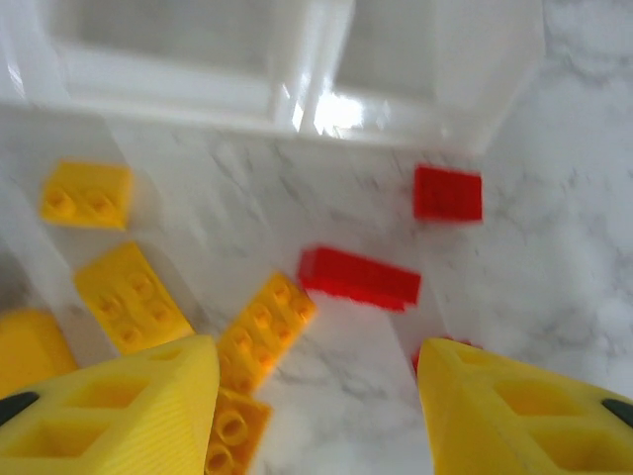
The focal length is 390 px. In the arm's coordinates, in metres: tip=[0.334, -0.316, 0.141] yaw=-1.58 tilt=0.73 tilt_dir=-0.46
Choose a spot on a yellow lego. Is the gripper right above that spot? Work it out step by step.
Yellow lego: pixel (120, 287)
Spot straight below the gripper: (240, 318)
Offset right in the picture ~ -0.057 m
Offset up in the picture ~ 0.015 m
Picture right, in the arm's axes = (cos(yaw), sin(yaw)) = (cos(-1.58), sin(-1.58)) = (-0.009, -1.000)
Picture up, in the arm's axes = (-sin(yaw), cos(yaw)) = (1.000, -0.009)
Move = offset right * picture right + offset up * picture up = -0.057 * (-0.009, -1.000) + 0.015 * (1.000, -0.009) = (0.016, 0.057) m
Goal = tip + move = (0.334, -0.316) + (0.016, 0.057) = (0.350, -0.259) m
Distance to move = sqrt(0.016**2 + 0.057**2) = 0.059 m
Lined up (within 0.02 m)? 0.059 >= 0.02, so no
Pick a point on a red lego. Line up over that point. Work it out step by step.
Red lego: pixel (337, 272)
Spot straight below the gripper: (240, 318)
Offset right in the picture ~ 0.046 m
Offset up in the picture ~ 0.024 m
Picture right, in the arm's axes = (cos(yaw), sin(yaw)) = (cos(-1.58), sin(-1.58)) = (-0.009, -1.000)
Picture up, in the arm's axes = (-sin(yaw), cos(yaw)) = (1.000, -0.009)
Move = offset right * picture right + offset up * picture up = 0.046 * (-0.009, -1.000) + 0.024 * (1.000, -0.009) = (0.024, -0.046) m
Goal = tip + move = (0.334, -0.316) + (0.024, -0.046) = (0.358, -0.362) m
Distance to move = sqrt(0.024**2 + (-0.046)**2) = 0.052 m
Lined up already (within 0.02 m)? 0.052 >= 0.02, so no
